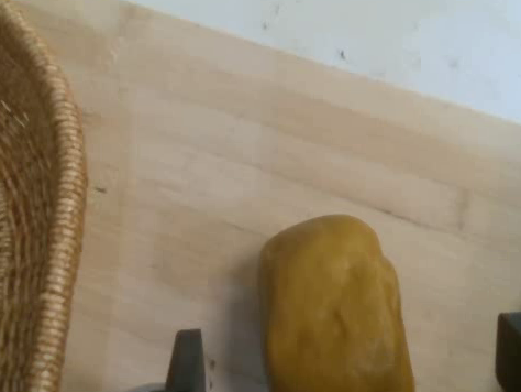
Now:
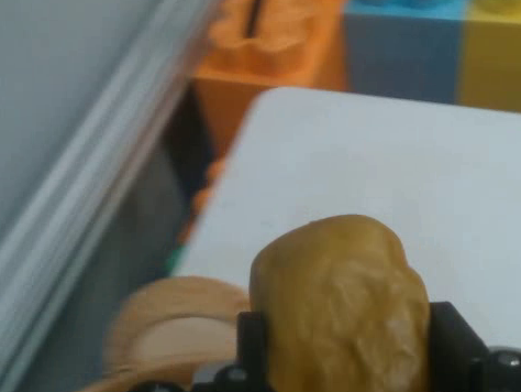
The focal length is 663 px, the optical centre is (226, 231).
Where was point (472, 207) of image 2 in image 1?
out of view
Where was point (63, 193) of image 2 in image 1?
out of view
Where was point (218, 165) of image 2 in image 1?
out of view
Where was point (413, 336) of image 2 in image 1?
moved
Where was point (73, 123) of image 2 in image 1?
out of view
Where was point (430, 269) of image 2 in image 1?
out of view
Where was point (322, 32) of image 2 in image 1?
out of view
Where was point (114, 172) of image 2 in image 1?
out of view
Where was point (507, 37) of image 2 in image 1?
out of view
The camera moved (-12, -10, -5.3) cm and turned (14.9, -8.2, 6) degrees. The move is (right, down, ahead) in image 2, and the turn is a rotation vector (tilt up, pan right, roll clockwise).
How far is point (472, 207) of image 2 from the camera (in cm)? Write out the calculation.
In image 1: out of view, so can't triangulate
Depth by eye ≈ 49.8 cm
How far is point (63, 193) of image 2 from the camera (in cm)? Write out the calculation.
In image 1: out of view, so can't triangulate
Depth by eye ≈ 56.4 cm
